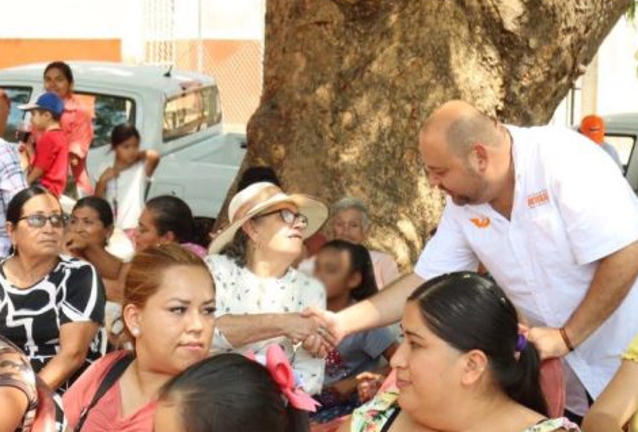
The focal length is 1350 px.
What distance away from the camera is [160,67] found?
38.8 ft

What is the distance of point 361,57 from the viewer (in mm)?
7160

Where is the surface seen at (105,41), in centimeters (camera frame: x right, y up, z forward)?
(-345, 281, 2169)

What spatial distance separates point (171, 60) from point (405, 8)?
13872 millimetres

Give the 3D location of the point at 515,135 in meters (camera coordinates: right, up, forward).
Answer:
(0.65, 0.27, 4.51)

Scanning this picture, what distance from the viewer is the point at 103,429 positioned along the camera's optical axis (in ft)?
12.8

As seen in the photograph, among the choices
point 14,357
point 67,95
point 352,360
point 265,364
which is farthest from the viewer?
point 67,95

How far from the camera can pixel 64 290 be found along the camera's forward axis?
5235 mm

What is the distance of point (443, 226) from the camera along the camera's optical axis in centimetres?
478

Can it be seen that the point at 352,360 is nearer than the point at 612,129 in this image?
Yes

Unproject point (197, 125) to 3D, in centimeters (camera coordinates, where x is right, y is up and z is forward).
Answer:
(-101, 75, 1122)

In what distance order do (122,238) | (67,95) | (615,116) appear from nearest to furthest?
(122,238) → (67,95) → (615,116)

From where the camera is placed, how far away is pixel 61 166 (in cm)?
897

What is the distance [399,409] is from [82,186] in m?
6.16

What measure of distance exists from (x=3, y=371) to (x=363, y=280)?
2.00m

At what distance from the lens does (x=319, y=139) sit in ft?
23.8

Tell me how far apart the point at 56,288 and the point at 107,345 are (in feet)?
1.94

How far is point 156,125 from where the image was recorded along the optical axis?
411 inches

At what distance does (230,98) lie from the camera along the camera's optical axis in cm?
2029

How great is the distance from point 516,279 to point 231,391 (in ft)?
5.58

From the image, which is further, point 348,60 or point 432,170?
point 348,60

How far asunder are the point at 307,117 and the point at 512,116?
110cm

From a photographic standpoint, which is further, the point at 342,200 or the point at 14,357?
the point at 342,200
